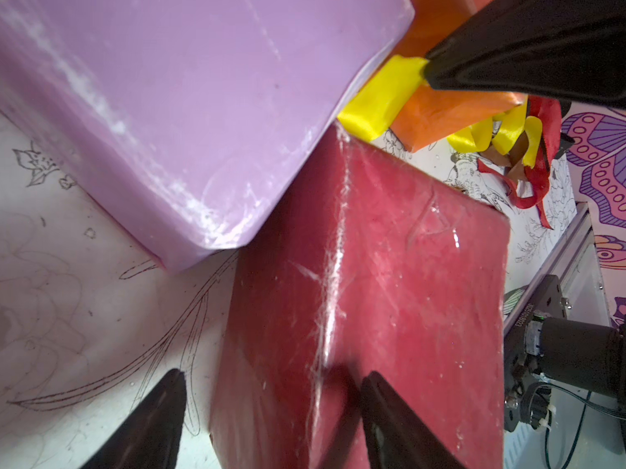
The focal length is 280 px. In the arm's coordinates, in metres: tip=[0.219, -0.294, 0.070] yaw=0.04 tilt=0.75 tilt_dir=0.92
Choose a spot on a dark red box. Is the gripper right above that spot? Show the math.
Dark red box: pixel (407, 286)
Going straight down, the gripper lands at: (275, 386)
Error right in the image ≈ 0.049 m
Error up in the image ≈ 0.031 m
Image right, in the arm's axes = (cos(yaw), sin(yaw)) = (cos(0.04), sin(0.04)) = (0.999, 0.040)
Image up, in the arm's axes = (-sin(yaw), cos(yaw)) = (-0.040, 0.999)
Move = error right · image right + error up · image up = 0.049 · (0.999, 0.040) + 0.031 · (-0.040, 0.999) = (0.048, 0.033) m
Target = tip + move = (0.219, -0.294) + (0.048, 0.033) = (0.267, -0.261) m
Length of the move = √(0.048² + 0.033²) = 0.058 m
Lined up (within 0.02 m)? 0.058 ≥ 0.02, so no
